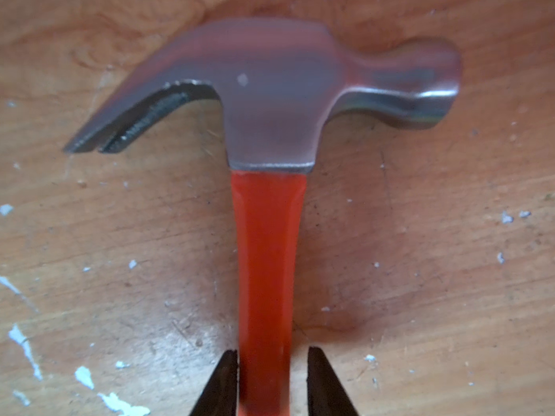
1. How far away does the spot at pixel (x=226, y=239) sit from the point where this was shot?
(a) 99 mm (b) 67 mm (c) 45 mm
a
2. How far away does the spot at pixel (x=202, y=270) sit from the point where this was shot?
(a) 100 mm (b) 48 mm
a
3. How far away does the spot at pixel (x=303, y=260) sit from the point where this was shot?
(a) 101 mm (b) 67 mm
a
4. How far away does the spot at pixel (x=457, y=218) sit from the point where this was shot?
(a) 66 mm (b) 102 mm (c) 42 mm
b
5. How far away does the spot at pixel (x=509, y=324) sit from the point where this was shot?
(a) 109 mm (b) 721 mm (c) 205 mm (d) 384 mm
a
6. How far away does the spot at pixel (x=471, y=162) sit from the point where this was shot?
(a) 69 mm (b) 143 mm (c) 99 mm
c
